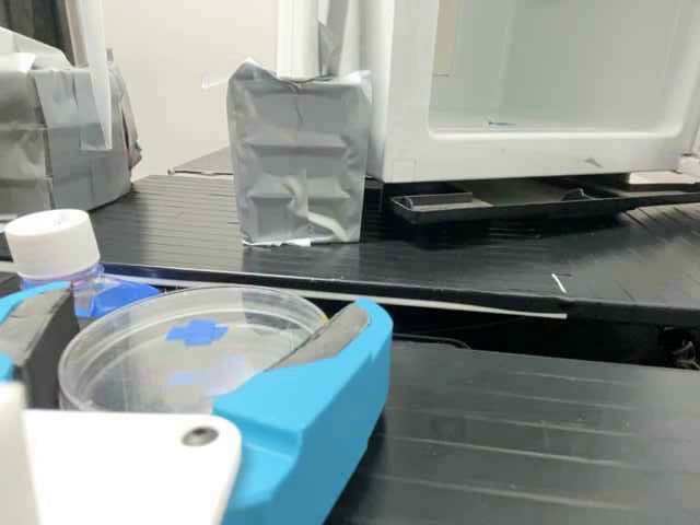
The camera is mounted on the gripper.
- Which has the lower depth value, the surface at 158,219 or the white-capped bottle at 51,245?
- the white-capped bottle at 51,245
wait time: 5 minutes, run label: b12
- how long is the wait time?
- the wait time is 5 minutes.
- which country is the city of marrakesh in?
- morocco
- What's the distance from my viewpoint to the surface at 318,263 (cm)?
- 31.9 cm
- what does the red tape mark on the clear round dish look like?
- the mark on the dish is actually blue, not red, and it's roughly cross-shaped.
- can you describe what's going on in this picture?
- a gripper with bright blue fingers is around a clear round dish, with a bottle just behind it. further back there are objects wrapped in grey tape and a white, open box-like appliance.
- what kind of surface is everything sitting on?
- it's a black surface with thin grooves or lines running across it.
